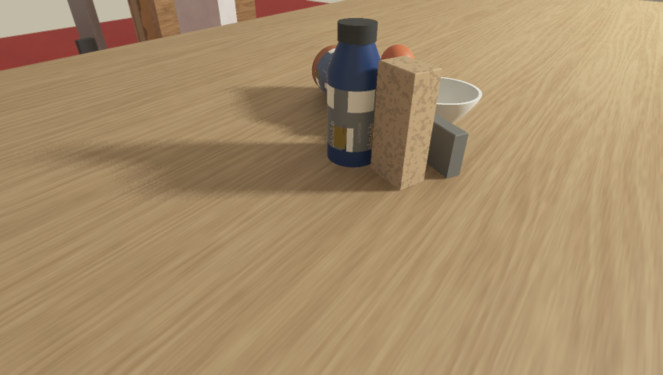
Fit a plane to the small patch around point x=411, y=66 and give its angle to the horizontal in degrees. Around 0°
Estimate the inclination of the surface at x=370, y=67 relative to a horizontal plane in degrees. Around 67°
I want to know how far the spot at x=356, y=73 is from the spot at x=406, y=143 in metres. Around 0.06 meters
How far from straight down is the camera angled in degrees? Around 56°
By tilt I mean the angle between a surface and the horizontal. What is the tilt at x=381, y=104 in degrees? Around 90°
